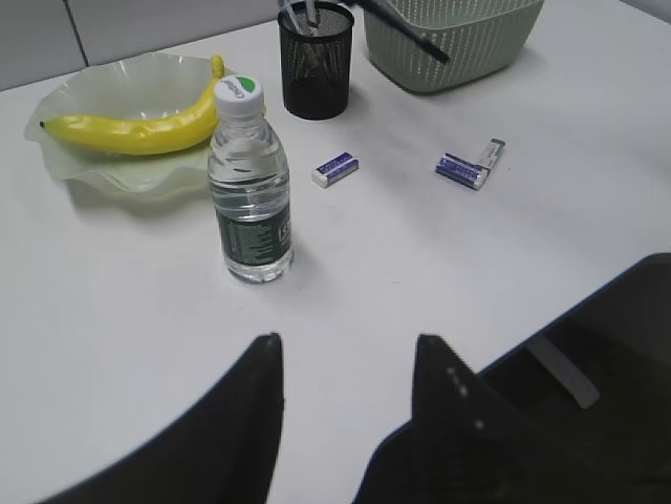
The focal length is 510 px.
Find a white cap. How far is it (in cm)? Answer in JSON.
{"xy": [238, 93], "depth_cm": 32.3}
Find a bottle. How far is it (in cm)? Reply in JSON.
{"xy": [247, 170], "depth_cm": 35.3}
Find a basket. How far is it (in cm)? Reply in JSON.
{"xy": [483, 34], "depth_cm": 59.1}
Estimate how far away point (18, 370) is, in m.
0.376
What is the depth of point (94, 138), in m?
0.497
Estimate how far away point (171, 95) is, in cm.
58.5
